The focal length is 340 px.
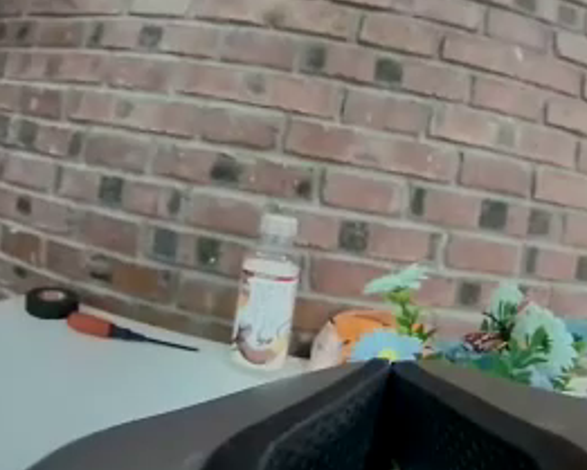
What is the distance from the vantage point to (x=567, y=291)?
1.340 feet

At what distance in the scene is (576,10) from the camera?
1.158 ft

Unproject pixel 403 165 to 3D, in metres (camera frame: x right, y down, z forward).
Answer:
(0.144, -0.093, 0.428)

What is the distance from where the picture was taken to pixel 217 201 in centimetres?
47.2

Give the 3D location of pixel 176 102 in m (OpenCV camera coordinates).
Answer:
(-0.172, -0.183, 0.468)

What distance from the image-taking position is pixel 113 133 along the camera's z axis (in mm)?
487

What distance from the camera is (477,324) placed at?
0.435 m

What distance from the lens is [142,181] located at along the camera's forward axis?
48.6 cm

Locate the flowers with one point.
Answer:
(520, 338)

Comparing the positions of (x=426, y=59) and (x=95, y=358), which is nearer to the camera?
(x=95, y=358)

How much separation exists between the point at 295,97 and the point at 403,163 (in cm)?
17.2

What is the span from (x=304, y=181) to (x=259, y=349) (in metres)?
0.217

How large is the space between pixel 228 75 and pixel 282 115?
0.325 ft

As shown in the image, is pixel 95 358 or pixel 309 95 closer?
pixel 95 358

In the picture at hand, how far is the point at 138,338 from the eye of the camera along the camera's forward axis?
42.1 centimetres

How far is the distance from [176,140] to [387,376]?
1.487ft

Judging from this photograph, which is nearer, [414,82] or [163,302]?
[414,82]

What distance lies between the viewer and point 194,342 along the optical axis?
45.0cm
